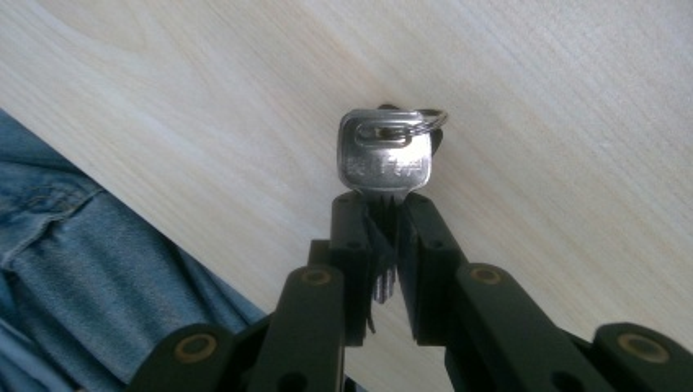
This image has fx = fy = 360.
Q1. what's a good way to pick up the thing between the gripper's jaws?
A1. pinch it firmly by its flat sides

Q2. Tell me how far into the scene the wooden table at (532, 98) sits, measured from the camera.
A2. 116 mm.

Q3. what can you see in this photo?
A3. some keys on a ring, a black gripper, a pale wood-grain surface and some blue denim.

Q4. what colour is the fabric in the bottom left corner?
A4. blue

